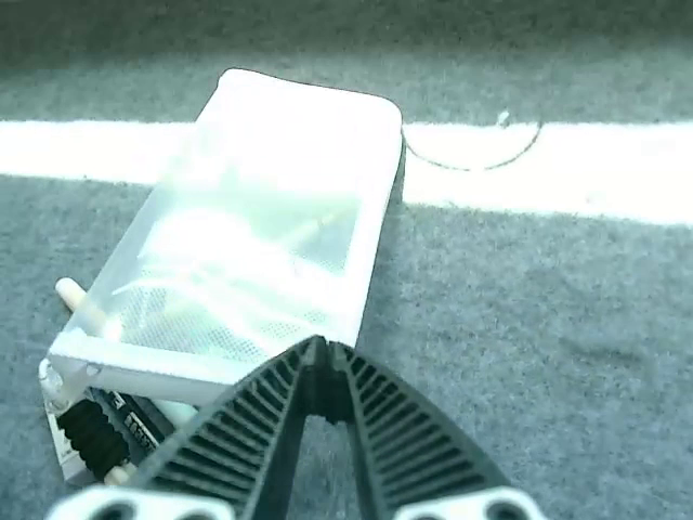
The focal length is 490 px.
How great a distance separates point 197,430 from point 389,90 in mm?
305

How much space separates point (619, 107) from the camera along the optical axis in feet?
1.020

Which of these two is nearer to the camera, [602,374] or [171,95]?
[602,374]

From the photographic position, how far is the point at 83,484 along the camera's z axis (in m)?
0.223

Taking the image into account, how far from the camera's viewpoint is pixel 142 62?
0.410 metres

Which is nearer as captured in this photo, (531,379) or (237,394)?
(237,394)

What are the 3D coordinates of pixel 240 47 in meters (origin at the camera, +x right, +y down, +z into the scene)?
(-0.097, -0.175, 0.403)

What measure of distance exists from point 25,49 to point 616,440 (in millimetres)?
554

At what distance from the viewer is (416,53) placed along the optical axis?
1.206 ft

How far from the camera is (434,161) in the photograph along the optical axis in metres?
0.307

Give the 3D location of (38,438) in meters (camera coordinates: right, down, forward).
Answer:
(-0.160, 0.088, 0.243)

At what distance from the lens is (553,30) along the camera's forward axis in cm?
36.1

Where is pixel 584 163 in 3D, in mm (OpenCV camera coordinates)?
(134, -58, 291)

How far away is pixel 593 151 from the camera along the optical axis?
294mm

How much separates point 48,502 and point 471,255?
0.239m

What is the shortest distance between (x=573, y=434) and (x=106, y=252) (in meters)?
0.277

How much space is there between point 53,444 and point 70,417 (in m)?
0.052

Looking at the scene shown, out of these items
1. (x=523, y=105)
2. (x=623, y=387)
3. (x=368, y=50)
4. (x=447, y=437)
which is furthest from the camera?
(x=368, y=50)

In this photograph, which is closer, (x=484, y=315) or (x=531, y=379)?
(x=531, y=379)

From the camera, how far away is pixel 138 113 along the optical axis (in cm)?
37.4

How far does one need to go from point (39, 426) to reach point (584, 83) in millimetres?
379

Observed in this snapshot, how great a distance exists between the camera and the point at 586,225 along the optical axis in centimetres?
26.7

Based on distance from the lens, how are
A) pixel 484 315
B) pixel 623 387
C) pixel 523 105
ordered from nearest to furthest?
1. pixel 623 387
2. pixel 484 315
3. pixel 523 105
